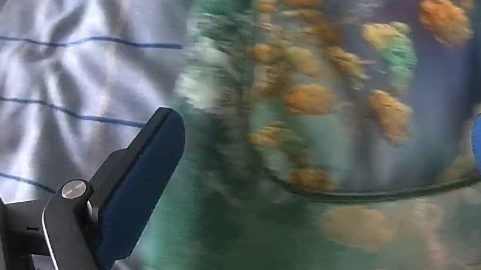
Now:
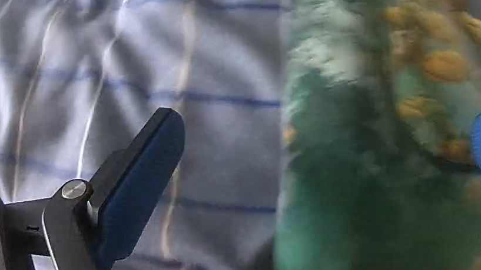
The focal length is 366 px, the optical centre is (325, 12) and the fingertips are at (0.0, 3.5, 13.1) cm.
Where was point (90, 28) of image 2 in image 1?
[43, 63]
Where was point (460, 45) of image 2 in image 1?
[325, 79]
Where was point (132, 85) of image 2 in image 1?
[68, 109]
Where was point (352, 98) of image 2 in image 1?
[207, 125]
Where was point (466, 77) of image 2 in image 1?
[329, 110]
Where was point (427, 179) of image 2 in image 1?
[278, 205]
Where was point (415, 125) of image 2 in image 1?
[268, 153]
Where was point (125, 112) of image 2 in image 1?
[62, 130]
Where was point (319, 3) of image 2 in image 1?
[197, 43]
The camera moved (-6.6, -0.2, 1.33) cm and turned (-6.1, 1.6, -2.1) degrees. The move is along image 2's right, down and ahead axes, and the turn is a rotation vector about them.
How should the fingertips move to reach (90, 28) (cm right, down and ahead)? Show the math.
In image 1: (43, 63)
Lens distortion: too large to triangulate
Estimated depth ~ 17.9 cm
Right of the camera ~ -13.6 cm
Down from the camera ~ 0.9 cm
Offset = (right, down, depth) - fingertips = (-13.6, 0.9, 17.9) - (0.0, 3.5, 13.1) = (-13.6, -2.6, 4.8) cm
Is that point where the fingertips would close? no
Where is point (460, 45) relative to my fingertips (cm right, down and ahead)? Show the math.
In image 1: (325, 79)
Lens distortion: small
Without the rotation = (325, 79) rotated by (6.1, -1.6, 2.1) degrees = (313, 39)
Disparity in x = 313 - 460 = -147 px
Pixels from centre = 313 - 325 = -12 px
Depth = (focal length * move right - pixels from centre * move ahead) / disparity = (366 * (-6.6) - (-12) * 1.33) / (-147) = (-2415.6 - (-15.96)) / (-147) = -2399.64 / (-147) = 16.3 cm
Right of the camera ~ 6.3 cm
Down from the camera ~ 1.5 cm
Offset = (right, down, depth) - fingertips = (6.3, 1.5, 16.3) - (0.0, 3.5, 13.1) = (6.3, -2.0, 3.2) cm
Is that point where the fingertips would close? no
